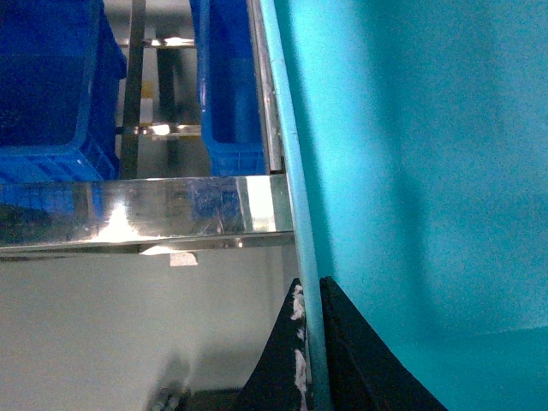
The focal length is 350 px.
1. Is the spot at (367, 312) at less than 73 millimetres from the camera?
no
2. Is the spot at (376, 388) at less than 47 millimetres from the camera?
no
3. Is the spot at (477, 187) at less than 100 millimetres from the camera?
no
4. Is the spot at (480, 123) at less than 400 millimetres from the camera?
yes
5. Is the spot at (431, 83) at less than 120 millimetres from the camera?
no
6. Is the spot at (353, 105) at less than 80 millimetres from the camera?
no
